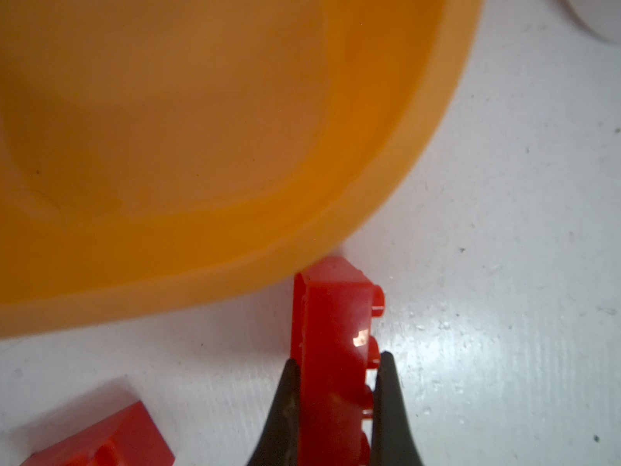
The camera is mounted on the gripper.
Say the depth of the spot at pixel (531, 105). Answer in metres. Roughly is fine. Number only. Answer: 0.10
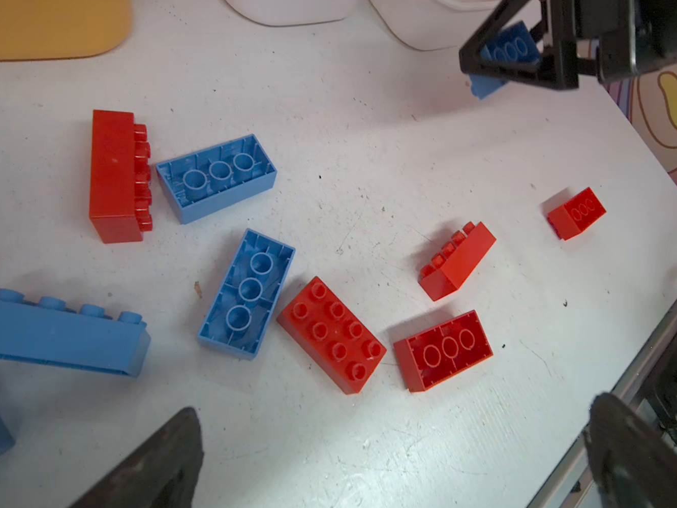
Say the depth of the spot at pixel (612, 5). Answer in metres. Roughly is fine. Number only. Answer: 0.14
